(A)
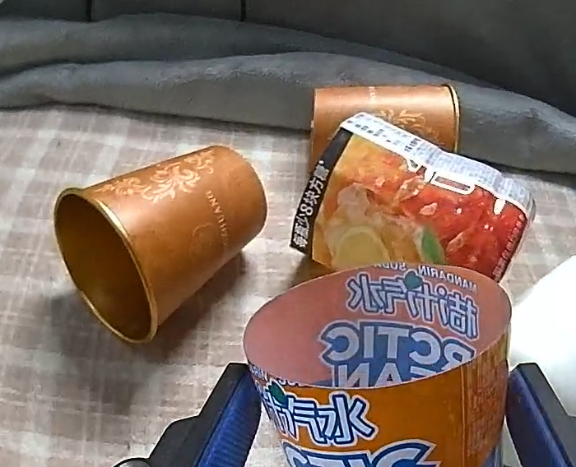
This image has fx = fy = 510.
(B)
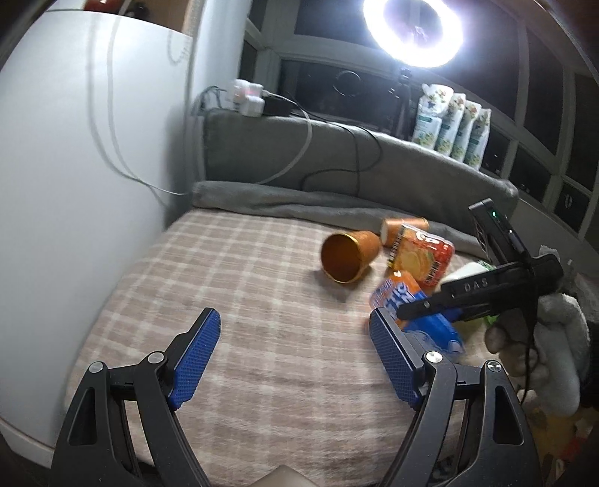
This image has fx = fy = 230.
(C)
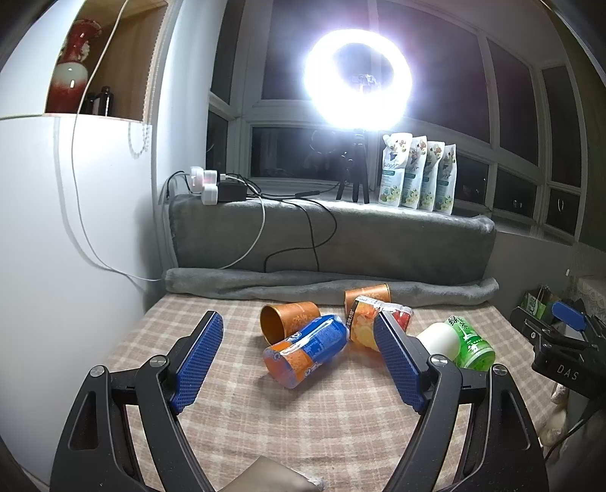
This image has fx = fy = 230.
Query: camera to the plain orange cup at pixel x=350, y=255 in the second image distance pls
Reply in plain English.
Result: The plain orange cup at pixel x=350, y=255 in the second image appears at a camera distance of 35.4 cm.
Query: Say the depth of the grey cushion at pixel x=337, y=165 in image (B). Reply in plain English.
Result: By my estimate, the grey cushion at pixel x=337, y=165 in image (B) is 44.7 cm from the camera.
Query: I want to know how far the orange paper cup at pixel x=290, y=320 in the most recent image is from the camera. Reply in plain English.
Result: The orange paper cup at pixel x=290, y=320 in the most recent image lies at roughly 34.3 cm from the camera.
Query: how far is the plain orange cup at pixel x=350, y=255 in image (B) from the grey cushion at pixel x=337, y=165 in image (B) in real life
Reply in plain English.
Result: As the crow flies, the grey cushion at pixel x=337, y=165 in image (B) to the plain orange cup at pixel x=350, y=255 in image (B) is 20.4 cm.
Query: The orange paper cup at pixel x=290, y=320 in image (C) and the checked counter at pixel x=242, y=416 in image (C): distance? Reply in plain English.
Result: Between the orange paper cup at pixel x=290, y=320 in image (C) and the checked counter at pixel x=242, y=416 in image (C), the distance is 16.1 cm.
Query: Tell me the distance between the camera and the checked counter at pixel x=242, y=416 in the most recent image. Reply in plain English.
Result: Relative to the camera, the checked counter at pixel x=242, y=416 in the most recent image sits at a depth of 22.8 cm.
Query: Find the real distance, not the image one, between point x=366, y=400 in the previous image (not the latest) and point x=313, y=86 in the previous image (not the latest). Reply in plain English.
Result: Measured point to point, point x=366, y=400 in the previous image (not the latest) and point x=313, y=86 in the previous image (not the latest) are 128.3 cm apart.
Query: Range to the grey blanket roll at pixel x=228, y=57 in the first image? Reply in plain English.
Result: The grey blanket roll at pixel x=228, y=57 in the first image lies at roughly 32.2 cm from the camera.
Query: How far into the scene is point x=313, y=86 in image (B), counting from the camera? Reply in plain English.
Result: By my estimate, point x=313, y=86 in image (B) is 98.6 cm from the camera.
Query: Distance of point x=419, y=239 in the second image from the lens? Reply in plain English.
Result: In camera coordinates, point x=419, y=239 in the second image has a depth of 31.9 cm.
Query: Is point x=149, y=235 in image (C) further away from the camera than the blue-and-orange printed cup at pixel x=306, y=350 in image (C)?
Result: Yes
